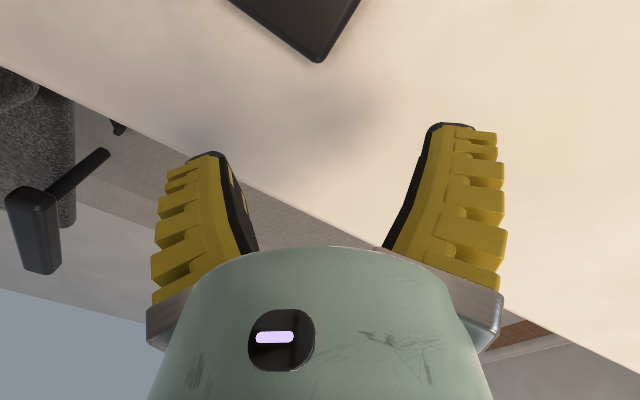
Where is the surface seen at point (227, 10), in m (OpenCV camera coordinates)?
(-0.049, -0.100, 0.136)

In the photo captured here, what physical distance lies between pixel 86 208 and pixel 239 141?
1665 millimetres

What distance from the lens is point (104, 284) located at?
1.942 metres

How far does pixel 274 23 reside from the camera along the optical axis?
0.128m

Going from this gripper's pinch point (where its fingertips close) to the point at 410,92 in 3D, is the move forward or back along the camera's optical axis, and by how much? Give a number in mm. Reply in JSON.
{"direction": "forward", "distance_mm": 42}

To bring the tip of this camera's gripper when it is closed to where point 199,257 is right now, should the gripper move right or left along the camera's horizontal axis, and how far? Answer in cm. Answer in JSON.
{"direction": "left", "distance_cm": 3.6}

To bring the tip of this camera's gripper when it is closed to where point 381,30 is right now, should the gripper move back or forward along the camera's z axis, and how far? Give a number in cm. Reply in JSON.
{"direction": "forward", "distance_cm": 2.1}

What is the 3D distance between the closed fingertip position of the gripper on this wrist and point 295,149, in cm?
8.1

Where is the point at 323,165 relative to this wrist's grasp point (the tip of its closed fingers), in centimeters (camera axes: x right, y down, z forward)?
(0.1, -1.5, 8.3)

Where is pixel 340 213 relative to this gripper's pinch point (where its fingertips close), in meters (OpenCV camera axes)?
(0.017, 0.024, 0.118)

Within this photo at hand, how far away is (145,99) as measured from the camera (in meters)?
0.171

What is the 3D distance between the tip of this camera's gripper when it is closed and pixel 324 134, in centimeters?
7.3

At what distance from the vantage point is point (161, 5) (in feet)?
0.445

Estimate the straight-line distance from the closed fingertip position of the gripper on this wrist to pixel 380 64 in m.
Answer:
0.081

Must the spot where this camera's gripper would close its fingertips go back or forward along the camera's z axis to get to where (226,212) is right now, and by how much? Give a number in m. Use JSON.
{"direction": "back", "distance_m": 0.030}

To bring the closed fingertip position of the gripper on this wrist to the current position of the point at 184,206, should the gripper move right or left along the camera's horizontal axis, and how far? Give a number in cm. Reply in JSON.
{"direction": "left", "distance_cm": 5.0}

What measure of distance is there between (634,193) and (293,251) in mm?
301

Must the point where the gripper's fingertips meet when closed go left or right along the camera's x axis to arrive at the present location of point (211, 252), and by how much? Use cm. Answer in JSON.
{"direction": "left", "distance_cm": 3.3}

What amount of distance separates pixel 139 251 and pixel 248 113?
6.055ft

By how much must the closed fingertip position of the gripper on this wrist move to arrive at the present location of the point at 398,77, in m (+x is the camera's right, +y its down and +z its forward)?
(0.045, -0.062, 0.036)
